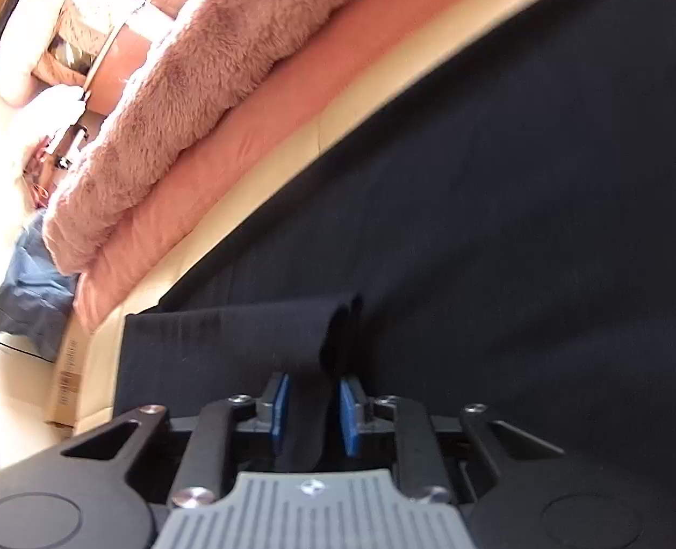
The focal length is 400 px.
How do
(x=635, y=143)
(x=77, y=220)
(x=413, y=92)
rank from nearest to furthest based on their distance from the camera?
(x=635, y=143)
(x=413, y=92)
(x=77, y=220)

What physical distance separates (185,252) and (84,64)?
1684 mm

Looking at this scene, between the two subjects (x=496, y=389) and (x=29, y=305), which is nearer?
(x=496, y=389)

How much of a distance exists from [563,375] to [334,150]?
0.549 ft

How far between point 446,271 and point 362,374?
0.05 metres

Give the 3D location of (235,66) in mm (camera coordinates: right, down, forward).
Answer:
(-87, -182, 306)

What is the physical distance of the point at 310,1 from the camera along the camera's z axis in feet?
0.85

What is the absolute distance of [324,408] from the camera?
0.14m

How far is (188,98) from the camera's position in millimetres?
340

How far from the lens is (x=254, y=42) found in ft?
0.94

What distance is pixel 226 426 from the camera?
79 mm

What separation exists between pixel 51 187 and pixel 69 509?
5.767 ft

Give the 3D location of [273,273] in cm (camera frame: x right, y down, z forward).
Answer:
(-3.4, -0.1, 21.0)

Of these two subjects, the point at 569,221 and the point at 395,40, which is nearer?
the point at 569,221

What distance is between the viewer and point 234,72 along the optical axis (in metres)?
0.31

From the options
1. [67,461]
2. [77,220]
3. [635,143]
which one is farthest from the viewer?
[77,220]

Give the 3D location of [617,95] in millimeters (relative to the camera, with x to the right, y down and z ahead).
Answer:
(104, -66, 110)

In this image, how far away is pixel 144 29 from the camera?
1375 millimetres

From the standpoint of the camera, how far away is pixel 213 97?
0.33 m

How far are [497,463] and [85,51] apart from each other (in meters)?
1.97

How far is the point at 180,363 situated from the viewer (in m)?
0.23

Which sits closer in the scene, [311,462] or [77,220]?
[311,462]

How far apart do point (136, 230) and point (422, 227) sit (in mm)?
425
